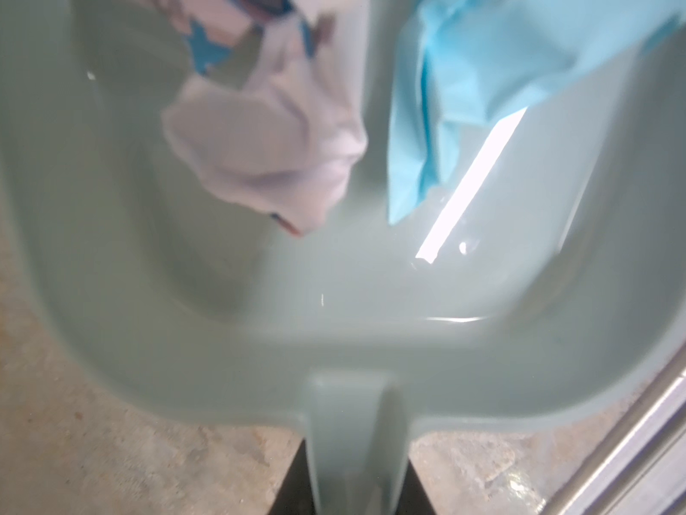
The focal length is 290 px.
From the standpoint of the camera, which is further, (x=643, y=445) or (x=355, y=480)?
(x=643, y=445)

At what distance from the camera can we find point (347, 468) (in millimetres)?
73

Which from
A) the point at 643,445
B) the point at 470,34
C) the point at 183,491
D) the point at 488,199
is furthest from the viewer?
the point at 183,491

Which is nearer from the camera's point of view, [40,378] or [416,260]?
[416,260]

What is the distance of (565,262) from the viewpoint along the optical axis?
9.5cm

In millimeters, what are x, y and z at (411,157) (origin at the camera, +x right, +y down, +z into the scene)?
(17, -23, 74)

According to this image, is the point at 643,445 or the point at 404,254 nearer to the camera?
the point at 404,254

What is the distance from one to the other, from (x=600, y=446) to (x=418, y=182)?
0.14 meters

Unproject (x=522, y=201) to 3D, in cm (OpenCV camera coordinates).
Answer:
(5.4, -1.5, 8.7)

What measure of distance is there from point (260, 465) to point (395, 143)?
5.54 inches

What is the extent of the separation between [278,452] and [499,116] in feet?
0.48

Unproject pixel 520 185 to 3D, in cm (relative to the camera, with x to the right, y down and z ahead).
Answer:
(5.2, -1.9, 8.5)

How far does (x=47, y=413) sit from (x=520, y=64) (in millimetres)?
217

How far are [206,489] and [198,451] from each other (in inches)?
0.88

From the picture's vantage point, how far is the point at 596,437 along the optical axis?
0.12 m

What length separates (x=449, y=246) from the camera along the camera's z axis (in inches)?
3.62

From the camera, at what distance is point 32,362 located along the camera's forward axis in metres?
0.13

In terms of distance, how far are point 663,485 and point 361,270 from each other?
0.16 meters

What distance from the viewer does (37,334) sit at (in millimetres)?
122

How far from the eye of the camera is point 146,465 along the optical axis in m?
0.14

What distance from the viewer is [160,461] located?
5.29 inches

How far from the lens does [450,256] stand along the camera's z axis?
3.68 inches

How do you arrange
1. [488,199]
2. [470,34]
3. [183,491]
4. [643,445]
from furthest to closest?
[183,491] → [643,445] → [488,199] → [470,34]
